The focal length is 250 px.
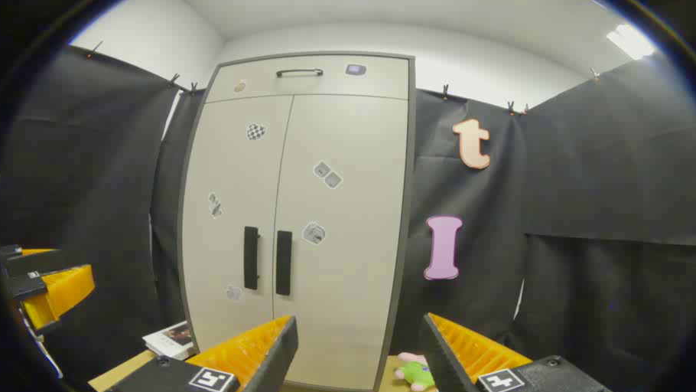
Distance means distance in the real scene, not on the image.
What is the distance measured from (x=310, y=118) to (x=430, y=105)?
0.86m

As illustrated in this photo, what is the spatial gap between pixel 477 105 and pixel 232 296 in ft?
4.69

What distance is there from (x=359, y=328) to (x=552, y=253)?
0.94 meters

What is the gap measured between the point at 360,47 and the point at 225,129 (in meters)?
1.22

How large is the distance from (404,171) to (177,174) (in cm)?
107.2

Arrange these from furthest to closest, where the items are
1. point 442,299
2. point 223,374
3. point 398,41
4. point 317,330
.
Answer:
point 398,41, point 442,299, point 317,330, point 223,374

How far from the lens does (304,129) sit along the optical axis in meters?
0.51

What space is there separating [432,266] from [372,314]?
2.016 ft

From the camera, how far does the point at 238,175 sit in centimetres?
50.1

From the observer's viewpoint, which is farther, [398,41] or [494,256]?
[398,41]

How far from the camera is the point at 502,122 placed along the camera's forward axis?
1086mm

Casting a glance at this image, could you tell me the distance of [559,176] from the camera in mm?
781

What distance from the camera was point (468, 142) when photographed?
1.06 metres

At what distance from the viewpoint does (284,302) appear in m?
0.47

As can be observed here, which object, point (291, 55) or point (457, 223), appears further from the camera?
point (457, 223)

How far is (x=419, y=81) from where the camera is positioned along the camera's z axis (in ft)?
3.87

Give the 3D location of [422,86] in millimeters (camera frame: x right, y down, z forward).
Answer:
(390, -684, 1170)

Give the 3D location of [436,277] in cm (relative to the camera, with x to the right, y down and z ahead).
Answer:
(39.0, 39.8, 97.0)

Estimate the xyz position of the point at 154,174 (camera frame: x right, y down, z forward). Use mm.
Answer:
(-973, -160, 953)

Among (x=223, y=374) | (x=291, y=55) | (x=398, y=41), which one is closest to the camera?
(x=223, y=374)

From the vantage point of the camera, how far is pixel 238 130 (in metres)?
0.52

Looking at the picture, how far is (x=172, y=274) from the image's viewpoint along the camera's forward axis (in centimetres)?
93.3

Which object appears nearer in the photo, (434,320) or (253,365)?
(253,365)
